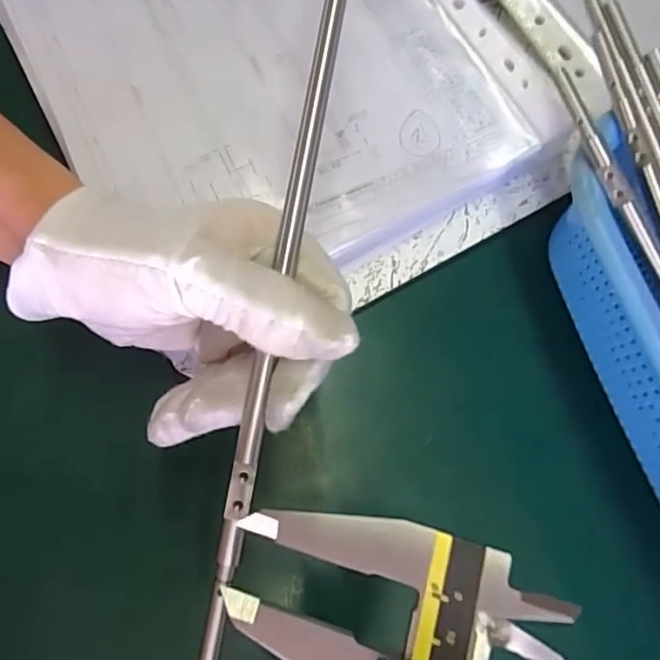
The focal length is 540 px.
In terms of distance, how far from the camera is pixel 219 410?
0.172 meters

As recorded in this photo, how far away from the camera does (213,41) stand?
27.4 cm

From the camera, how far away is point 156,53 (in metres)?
0.267

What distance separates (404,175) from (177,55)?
0.456 ft

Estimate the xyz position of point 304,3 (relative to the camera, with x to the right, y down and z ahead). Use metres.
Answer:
(-0.014, -0.184, 0.279)

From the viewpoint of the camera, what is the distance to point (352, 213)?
256 millimetres

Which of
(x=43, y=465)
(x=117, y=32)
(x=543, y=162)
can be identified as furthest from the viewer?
(x=43, y=465)

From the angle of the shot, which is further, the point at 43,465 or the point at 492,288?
the point at 43,465

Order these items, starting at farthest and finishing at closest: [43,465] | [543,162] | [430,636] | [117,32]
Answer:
[43,465] > [543,162] > [117,32] > [430,636]

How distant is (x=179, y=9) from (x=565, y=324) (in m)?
0.271

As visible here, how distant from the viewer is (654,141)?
0.726 ft

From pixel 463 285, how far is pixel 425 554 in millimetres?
159

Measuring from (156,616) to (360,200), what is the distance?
0.273m

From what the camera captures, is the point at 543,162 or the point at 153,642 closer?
the point at 543,162

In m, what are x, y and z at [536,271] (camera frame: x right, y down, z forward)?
(0.107, -0.033, 0.291)

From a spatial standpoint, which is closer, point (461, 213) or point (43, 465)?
point (461, 213)

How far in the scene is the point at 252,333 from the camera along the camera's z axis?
164mm

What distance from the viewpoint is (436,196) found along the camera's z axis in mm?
265

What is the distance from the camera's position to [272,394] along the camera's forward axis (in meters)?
0.167

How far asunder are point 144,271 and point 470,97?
0.673 ft

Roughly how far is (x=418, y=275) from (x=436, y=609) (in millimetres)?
159

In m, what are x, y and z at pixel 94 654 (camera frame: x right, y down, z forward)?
(-0.135, 0.179, 0.332)

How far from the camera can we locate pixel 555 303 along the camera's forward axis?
29.3 cm
